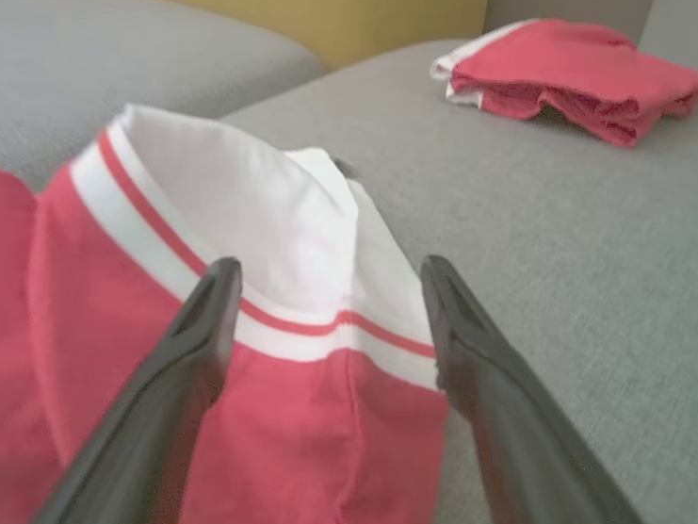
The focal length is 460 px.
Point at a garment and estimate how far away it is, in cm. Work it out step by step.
Pixel: (573, 66)
Opposite edges: (459, 47), (694, 107)
Size in the image = √((694 − 459)² + (107 − 47)²) = 243 px
Physical size ≈ 17.4 cm
Depth = focal length × physical size ÷ size in the image = 460 × 17.4 ÷ 243 = 32.9 cm
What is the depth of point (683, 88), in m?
0.297
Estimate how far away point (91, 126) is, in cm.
44.7
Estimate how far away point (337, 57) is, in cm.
66.7
